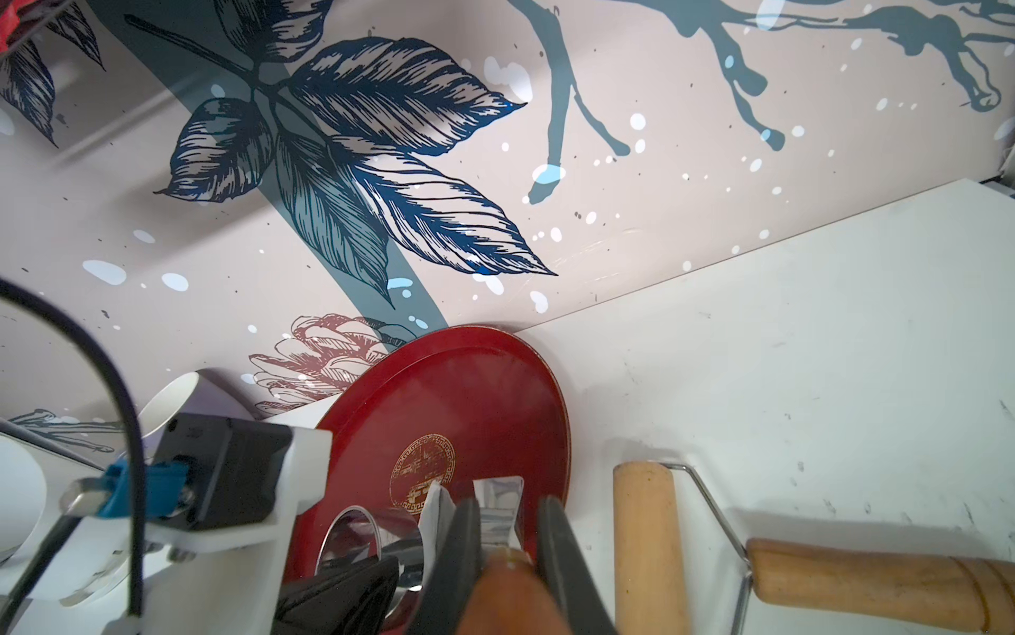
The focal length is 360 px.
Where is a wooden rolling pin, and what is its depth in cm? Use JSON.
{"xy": [650, 587], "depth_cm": 19.4}
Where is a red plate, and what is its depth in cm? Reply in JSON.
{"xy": [456, 413], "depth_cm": 37.0}
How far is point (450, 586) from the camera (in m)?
0.063
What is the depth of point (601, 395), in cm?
32.5
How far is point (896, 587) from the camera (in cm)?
16.8
